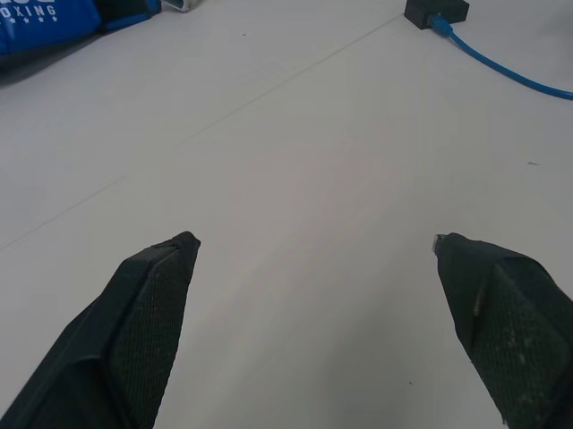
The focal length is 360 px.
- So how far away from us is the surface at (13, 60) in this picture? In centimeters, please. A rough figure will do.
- The depth is 43 centimeters.
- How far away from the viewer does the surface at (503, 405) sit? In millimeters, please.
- It's roughly 70 millimeters from the lens.
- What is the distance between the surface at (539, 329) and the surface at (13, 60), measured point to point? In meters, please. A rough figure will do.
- I'd say 0.57 meters.
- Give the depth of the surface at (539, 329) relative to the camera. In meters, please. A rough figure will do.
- The depth is 0.06 meters.
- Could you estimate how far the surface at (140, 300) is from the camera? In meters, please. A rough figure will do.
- 0.07 meters.
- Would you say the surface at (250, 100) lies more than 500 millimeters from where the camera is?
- no
